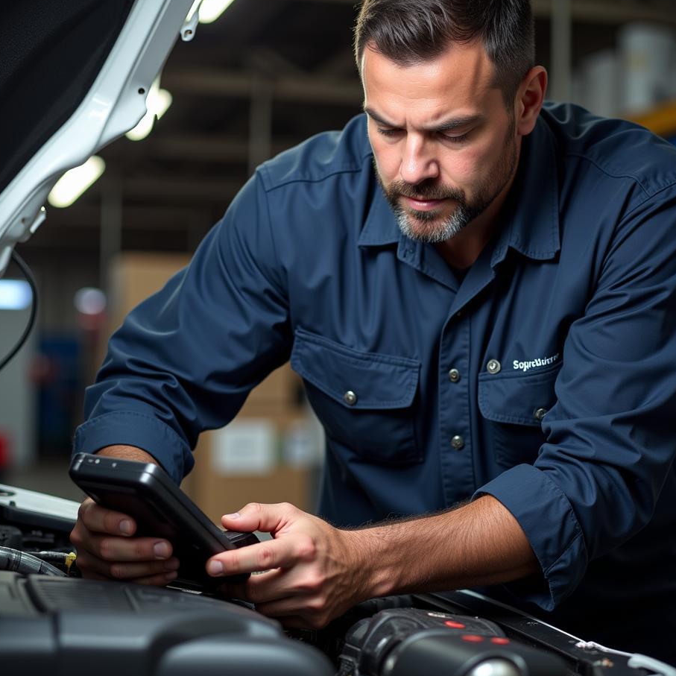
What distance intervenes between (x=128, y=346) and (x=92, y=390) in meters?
0.09

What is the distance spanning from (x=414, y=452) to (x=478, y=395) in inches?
5.0

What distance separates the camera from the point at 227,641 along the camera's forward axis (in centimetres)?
72

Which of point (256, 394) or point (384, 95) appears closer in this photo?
point (384, 95)

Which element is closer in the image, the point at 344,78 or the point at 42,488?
the point at 344,78

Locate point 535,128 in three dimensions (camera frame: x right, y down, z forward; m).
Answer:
(0.29, -0.30, 1.42)

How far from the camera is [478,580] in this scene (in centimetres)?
108

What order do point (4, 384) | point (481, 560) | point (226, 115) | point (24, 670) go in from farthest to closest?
point (4, 384) > point (226, 115) > point (481, 560) > point (24, 670)

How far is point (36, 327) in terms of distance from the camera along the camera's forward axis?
1323cm

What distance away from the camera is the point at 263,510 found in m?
1.01

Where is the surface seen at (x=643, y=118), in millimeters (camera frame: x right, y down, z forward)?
(1178, -845, 3757)

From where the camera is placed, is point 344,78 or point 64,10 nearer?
point 64,10

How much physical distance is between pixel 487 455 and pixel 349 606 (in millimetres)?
392

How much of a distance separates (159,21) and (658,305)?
26.7 inches

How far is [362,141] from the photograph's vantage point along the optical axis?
4.94ft

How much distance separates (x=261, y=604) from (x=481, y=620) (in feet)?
0.75

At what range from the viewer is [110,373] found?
136 cm

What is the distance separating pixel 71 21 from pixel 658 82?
3151 millimetres

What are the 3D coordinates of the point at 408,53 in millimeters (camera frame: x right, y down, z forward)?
(84, -343, 1176)

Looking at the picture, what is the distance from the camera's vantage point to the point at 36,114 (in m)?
1.15

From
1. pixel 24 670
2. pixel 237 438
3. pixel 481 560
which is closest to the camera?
pixel 24 670

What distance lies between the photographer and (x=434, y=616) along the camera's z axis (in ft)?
3.13

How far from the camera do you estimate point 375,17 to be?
1253mm
